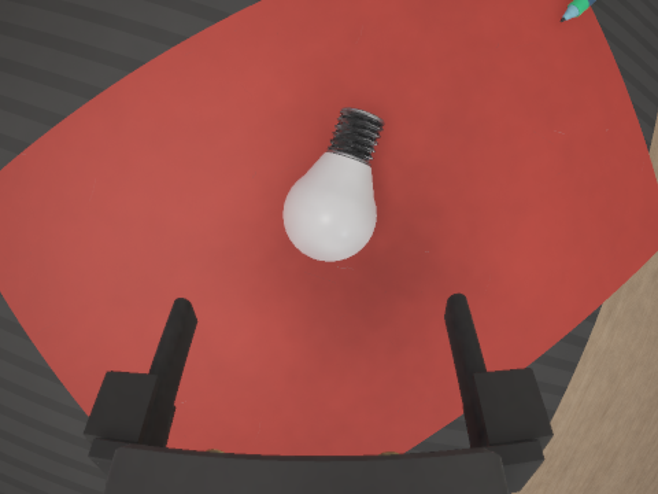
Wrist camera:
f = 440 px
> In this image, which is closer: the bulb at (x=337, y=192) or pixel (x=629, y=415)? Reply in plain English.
The bulb at (x=337, y=192) is nearer the lens.
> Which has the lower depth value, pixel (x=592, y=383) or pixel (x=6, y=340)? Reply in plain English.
Pixel (x=6, y=340), I think.
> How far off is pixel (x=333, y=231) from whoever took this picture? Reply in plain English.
Close to 0.210 m.
